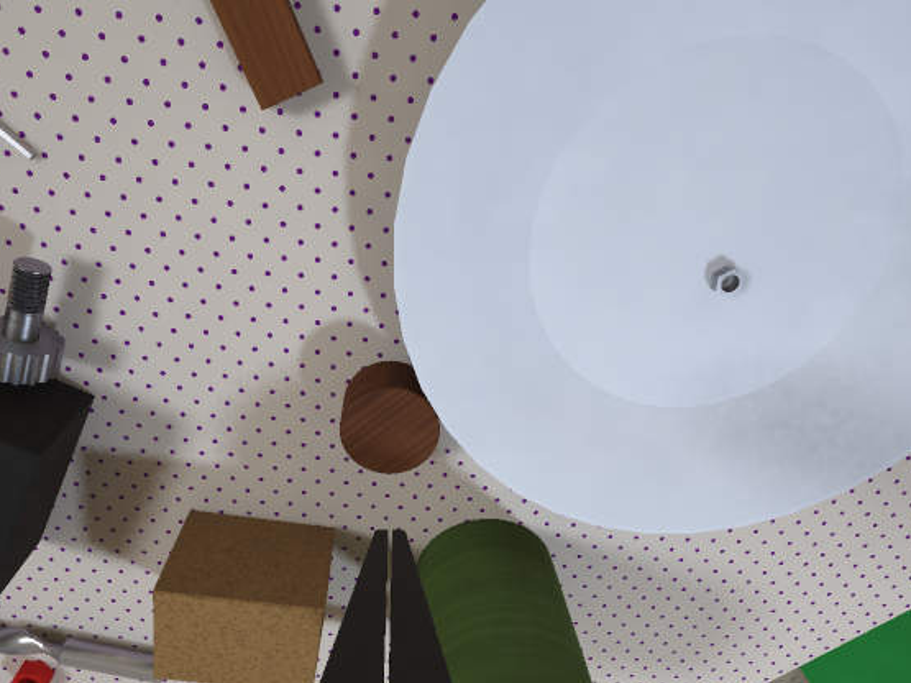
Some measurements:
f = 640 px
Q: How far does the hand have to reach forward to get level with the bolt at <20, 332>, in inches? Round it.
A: 5 in
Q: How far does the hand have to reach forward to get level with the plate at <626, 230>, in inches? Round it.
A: 5 in
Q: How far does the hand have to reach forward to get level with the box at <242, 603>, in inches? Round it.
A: 3 in
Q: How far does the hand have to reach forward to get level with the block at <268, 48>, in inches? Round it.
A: 5 in
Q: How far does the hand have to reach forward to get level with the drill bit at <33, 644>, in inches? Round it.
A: 5 in
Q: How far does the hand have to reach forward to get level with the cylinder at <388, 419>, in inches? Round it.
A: 4 in
